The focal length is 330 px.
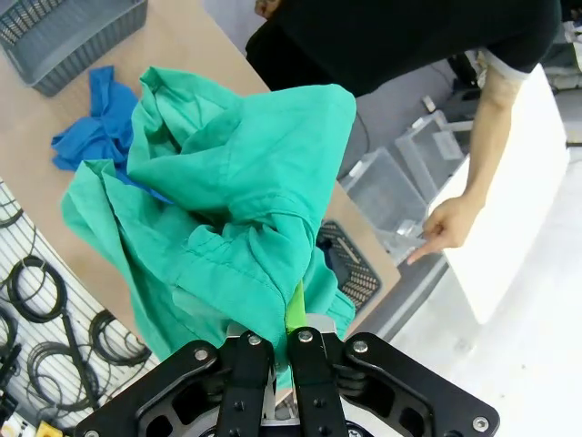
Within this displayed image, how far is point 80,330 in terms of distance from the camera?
73.1 cm

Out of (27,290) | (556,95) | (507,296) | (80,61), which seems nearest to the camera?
(80,61)

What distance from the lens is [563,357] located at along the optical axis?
109.2cm

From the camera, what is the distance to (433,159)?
198.9 cm

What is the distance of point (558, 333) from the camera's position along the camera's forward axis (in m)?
1.200

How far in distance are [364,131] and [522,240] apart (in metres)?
1.077

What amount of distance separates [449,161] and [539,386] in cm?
151.9

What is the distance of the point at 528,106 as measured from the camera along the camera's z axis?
1.110 m

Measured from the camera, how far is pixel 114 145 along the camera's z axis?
0.549 meters

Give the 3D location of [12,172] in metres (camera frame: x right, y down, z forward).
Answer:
(-0.598, -0.117, 0.522)

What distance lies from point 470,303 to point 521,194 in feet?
1.689

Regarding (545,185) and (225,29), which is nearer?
(545,185)

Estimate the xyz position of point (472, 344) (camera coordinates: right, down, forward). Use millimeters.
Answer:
(1005, 651, 1567)

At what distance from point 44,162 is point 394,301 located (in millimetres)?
2025

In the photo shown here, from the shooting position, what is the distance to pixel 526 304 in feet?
4.848

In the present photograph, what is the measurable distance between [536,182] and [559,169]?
0.326 metres

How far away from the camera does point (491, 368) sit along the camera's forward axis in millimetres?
1369

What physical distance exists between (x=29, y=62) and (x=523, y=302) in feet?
7.464

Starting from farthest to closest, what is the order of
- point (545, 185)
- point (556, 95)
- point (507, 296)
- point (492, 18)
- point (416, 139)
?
point (556, 95) > point (416, 139) > point (507, 296) > point (545, 185) > point (492, 18)

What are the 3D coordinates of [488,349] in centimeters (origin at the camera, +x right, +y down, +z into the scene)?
(105.5, 65.1, 146.5)

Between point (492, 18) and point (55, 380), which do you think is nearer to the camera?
point (492, 18)

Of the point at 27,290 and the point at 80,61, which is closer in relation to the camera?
the point at 80,61

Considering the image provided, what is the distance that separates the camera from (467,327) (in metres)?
1.678
